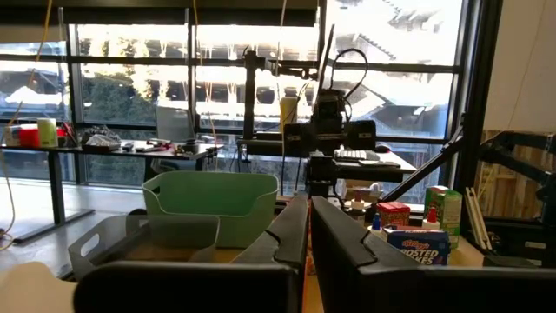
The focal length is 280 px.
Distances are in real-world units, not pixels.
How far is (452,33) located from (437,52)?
0.728 feet

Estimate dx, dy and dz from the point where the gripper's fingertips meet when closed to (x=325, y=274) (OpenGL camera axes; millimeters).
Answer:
(3, -14, 29)

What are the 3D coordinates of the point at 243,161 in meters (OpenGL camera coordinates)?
(-0.178, -0.009, -1.360)

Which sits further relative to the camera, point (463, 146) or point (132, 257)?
point (463, 146)

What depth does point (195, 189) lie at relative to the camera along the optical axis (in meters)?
0.695

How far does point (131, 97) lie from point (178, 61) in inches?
28.96

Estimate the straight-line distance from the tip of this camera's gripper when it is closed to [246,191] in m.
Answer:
0.598

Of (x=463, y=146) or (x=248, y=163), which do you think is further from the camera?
(x=248, y=163)

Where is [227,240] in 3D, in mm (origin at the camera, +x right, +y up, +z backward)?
(-106, -160, -556)

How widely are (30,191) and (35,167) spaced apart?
0.991ft

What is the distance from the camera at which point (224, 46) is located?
127.42 inches

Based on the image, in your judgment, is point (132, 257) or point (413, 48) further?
point (413, 48)

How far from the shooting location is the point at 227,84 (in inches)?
127.80

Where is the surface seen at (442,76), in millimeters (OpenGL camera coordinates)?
(1657, 852, -2853)

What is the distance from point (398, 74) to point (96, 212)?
3473 millimetres

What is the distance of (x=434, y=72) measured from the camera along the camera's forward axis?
285.2 cm

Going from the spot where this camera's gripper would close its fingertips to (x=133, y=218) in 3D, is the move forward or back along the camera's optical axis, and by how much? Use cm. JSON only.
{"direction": "forward", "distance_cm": 39.5}

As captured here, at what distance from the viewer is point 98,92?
11.229 ft

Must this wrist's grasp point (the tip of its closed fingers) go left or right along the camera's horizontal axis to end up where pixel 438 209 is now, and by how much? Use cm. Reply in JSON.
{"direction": "right", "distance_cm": 33.1}

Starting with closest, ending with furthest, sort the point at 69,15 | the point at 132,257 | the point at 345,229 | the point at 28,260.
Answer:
the point at 345,229, the point at 132,257, the point at 28,260, the point at 69,15

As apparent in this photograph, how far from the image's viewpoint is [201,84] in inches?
129.24

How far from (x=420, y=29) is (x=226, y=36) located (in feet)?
6.824

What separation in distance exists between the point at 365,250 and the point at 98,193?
13.753ft

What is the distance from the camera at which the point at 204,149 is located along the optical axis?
7.405 ft

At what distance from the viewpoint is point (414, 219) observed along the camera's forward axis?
2.419 feet

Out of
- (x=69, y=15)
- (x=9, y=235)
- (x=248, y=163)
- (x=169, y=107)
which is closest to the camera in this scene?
(x=248, y=163)

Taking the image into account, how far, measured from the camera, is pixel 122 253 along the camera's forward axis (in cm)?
50.1
